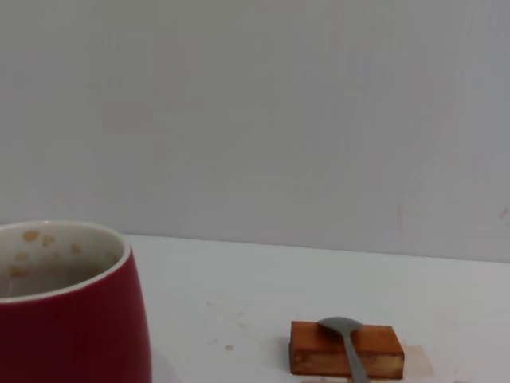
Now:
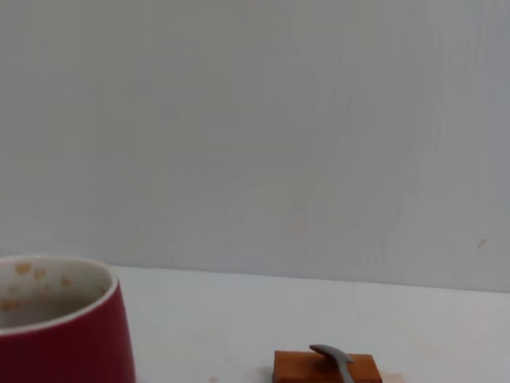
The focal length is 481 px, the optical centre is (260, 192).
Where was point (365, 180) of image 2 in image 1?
[385, 147]
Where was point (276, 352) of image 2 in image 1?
[292, 322]
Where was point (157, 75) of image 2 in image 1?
[167, 35]
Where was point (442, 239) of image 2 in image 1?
[464, 209]
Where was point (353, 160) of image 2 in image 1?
[373, 126]
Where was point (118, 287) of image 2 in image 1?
[131, 255]
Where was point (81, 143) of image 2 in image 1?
[90, 107]
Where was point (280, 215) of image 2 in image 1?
[296, 183]
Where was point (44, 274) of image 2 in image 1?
[53, 240]
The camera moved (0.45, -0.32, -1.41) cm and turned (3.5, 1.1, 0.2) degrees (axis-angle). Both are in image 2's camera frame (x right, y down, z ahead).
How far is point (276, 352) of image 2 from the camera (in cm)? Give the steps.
Match in image 1: (292, 322)
Lens distortion: small
Corrected for the turn = (292, 322) rotated by (-3.5, -1.1, -0.2) degrees = (284, 354)
Shift in x = 284 - 276 = 8 px, too small to triangulate
Estimated depth ≈ 30.1 cm
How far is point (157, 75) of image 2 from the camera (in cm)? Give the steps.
Match in image 1: (167, 35)
Lens distortion: small
Corrected for the turn = (167, 35) rotated by (-3.5, -1.1, -0.2) degrees = (159, 67)
Shift in y = 67 - 75 = -8 px, too small to triangulate
Estimated depth ≈ 41.1 cm
